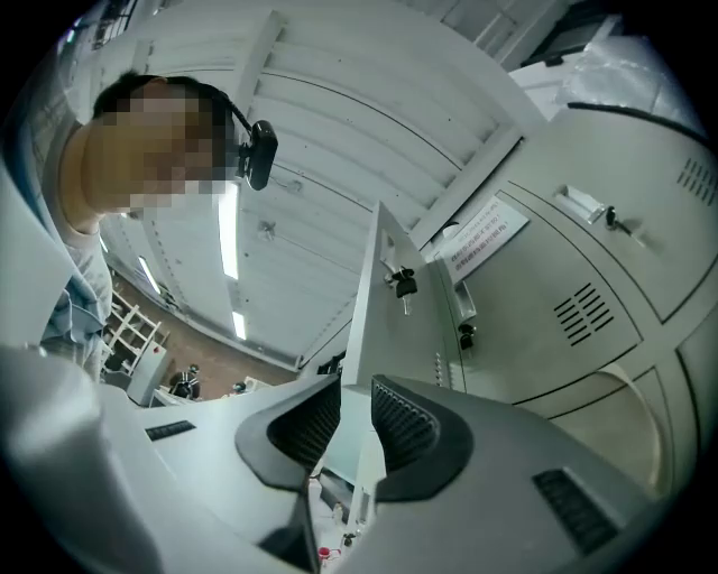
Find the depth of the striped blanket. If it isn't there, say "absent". absent
How far is the paper notice from where the picture was taken? If it isn't there, say "absent". 33 cm
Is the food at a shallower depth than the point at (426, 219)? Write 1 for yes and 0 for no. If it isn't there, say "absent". absent
